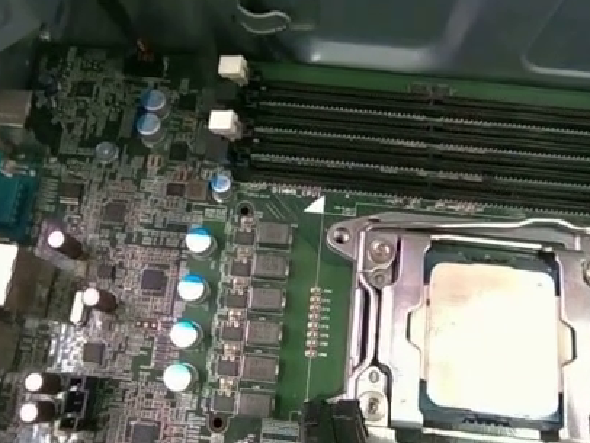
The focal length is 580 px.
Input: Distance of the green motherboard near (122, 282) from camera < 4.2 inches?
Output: no
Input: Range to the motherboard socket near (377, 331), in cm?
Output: 17.6 centimeters
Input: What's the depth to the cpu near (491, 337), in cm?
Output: 17.3 centimeters
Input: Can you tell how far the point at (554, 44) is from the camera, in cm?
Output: 18.5 centimeters
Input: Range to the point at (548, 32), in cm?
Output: 18.0 centimeters
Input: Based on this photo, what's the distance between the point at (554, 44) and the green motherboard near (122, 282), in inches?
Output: 6.3 inches
